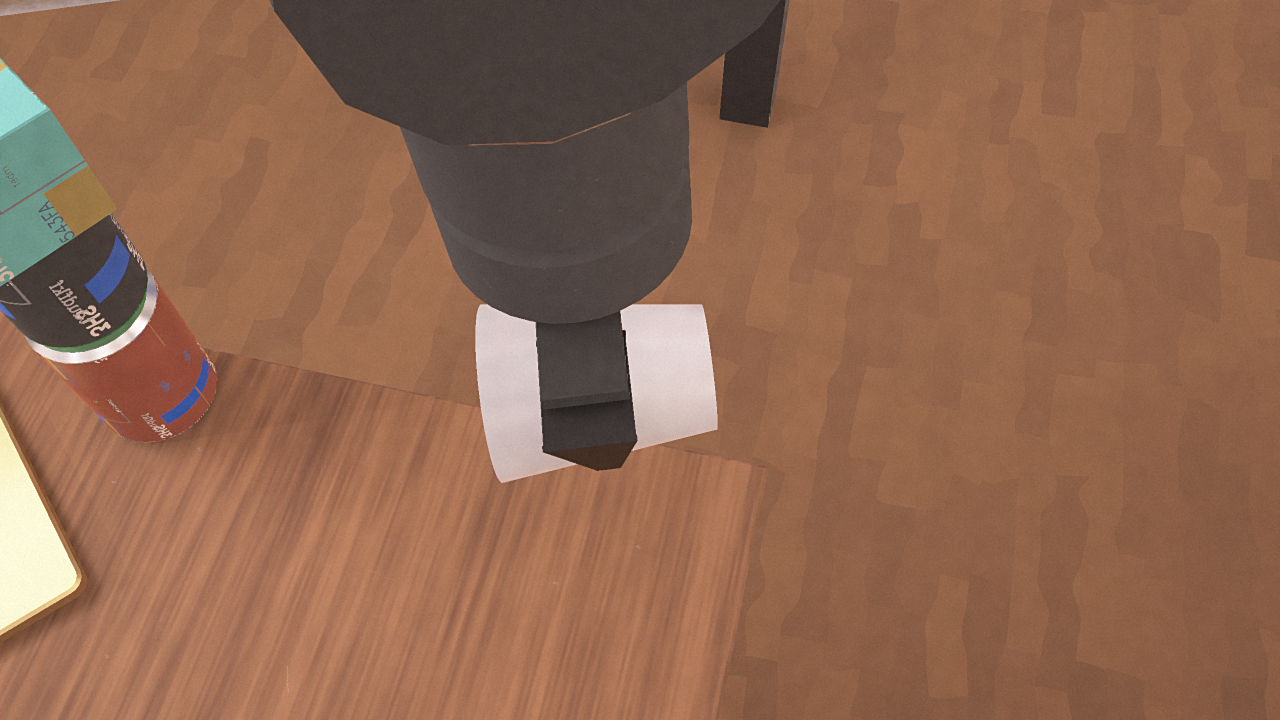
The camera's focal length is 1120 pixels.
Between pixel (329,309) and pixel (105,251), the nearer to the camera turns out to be pixel (105,251).
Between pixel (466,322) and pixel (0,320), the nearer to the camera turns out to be pixel (0,320).
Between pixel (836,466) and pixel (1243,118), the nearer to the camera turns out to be pixel (836,466).
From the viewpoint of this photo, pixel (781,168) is 163 centimeters away.
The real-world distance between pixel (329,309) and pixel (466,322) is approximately 19 centimeters.
